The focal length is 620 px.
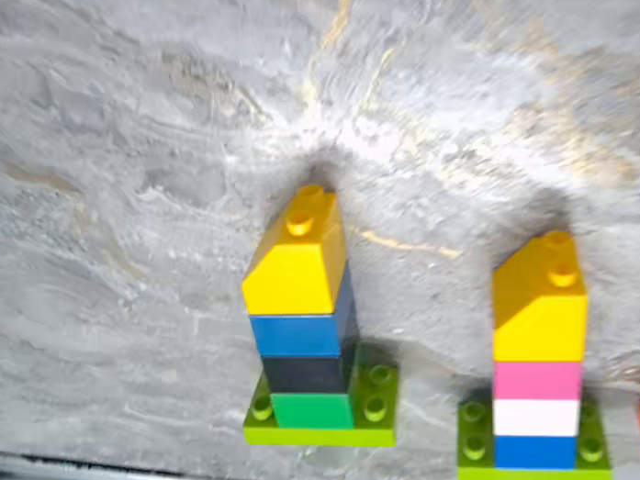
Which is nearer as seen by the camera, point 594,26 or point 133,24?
point 594,26

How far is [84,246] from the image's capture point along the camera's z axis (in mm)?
273

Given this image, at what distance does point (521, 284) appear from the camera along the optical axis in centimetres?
21.7

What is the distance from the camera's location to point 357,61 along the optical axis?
0.20 metres

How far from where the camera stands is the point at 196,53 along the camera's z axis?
0.707 ft

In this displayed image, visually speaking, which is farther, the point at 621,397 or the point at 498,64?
the point at 621,397

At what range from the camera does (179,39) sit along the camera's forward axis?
0.21m

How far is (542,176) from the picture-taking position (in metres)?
0.21

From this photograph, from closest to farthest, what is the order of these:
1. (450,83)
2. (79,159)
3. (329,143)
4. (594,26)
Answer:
(594,26) → (450,83) → (329,143) → (79,159)

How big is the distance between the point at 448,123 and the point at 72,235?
0.16 meters

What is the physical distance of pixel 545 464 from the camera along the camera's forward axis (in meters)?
0.25

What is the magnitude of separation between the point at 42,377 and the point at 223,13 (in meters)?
0.20

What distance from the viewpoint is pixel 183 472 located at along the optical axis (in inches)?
13.73

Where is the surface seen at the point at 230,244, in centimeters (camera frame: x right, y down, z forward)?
(-3.4, 0.1, 25.8)

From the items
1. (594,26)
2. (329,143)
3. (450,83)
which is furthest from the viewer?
(329,143)

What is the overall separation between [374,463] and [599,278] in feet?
0.48

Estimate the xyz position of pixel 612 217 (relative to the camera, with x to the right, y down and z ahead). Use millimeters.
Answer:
(109, -8, 215)

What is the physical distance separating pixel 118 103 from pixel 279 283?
0.276 ft

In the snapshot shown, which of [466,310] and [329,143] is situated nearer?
[329,143]

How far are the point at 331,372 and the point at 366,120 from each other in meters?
0.09

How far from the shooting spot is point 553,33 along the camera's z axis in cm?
18.4

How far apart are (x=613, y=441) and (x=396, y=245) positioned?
0.466 feet

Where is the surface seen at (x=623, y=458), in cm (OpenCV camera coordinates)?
(14.6, 9.7, 28.1)
